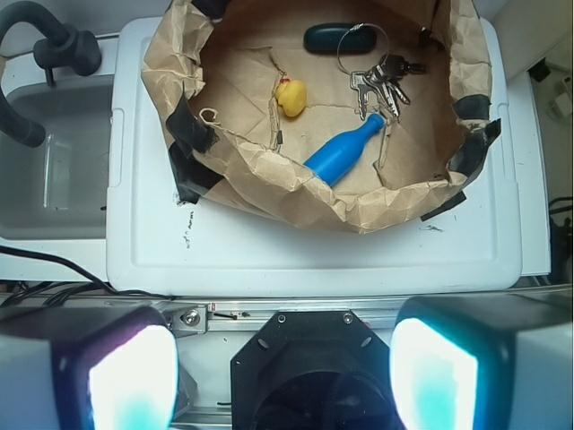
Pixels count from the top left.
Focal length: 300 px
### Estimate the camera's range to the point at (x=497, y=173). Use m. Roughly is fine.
0.28 m

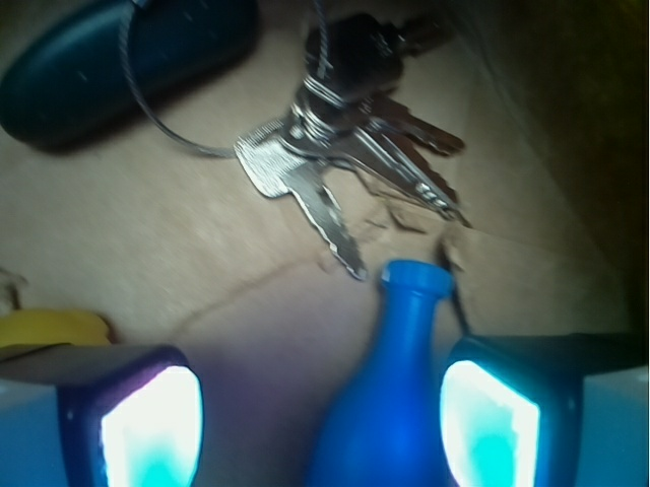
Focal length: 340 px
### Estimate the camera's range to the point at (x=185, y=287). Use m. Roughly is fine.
0.09 m

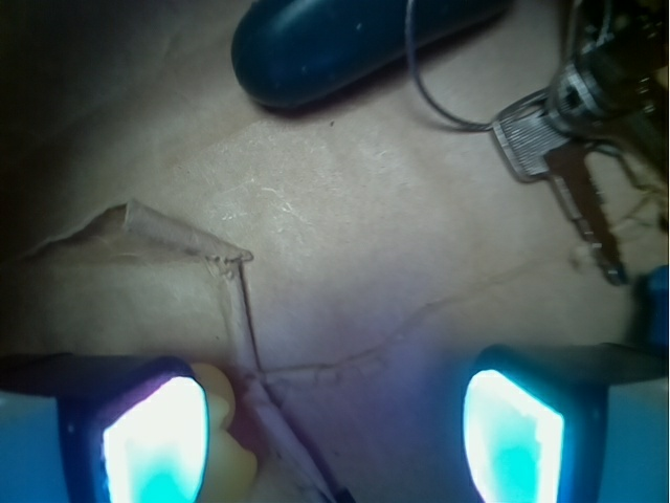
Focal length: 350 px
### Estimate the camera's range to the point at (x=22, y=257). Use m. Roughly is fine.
0.09 m

